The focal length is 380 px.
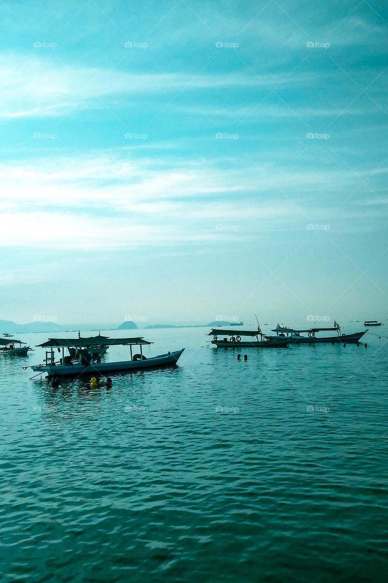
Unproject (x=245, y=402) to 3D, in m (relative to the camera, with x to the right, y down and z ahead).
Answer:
(4.72, 10.12, 34.59)

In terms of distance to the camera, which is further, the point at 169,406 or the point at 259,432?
the point at 169,406

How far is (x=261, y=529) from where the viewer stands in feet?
42.4

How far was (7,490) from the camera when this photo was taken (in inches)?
667

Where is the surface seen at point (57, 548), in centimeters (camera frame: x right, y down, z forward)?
(-443, 836, 1240)

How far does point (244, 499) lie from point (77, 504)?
671 cm

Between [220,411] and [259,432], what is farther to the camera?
[220,411]

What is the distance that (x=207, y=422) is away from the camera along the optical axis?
90.1 feet

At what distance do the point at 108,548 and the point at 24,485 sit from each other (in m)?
7.24

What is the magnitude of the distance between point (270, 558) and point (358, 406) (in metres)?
22.4

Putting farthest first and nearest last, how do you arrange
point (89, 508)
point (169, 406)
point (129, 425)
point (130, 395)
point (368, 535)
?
point (130, 395) > point (169, 406) > point (129, 425) > point (89, 508) > point (368, 535)

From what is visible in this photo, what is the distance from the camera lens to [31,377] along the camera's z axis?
61.5 meters

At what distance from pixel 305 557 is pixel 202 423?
16.3 m

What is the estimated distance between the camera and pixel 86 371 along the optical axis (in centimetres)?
5634

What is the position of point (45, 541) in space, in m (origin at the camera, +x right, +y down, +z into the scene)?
(-5.00, 8.43, 12.82)

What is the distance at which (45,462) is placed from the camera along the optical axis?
67.0 ft

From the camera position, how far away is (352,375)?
164ft

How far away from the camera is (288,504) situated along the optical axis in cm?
1455

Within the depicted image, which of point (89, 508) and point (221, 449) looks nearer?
point (89, 508)

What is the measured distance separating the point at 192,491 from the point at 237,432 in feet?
29.5

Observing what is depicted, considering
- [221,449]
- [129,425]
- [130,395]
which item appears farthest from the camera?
[130,395]

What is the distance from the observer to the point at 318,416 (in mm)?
27953

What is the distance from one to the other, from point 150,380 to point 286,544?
139 ft
